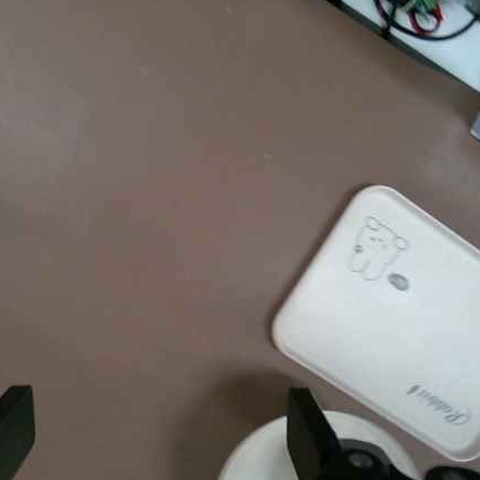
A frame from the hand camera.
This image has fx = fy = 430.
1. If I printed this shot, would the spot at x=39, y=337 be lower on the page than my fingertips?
No.
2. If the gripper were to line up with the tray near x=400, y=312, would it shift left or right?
My answer: right.
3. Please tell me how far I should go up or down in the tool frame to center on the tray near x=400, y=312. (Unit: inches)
Go 1.5 inches down.
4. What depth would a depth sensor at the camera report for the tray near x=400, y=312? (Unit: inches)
Depth: 19.5 inches.
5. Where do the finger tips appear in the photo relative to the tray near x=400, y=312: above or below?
In the photo, the finger tips are below the tray near x=400, y=312.
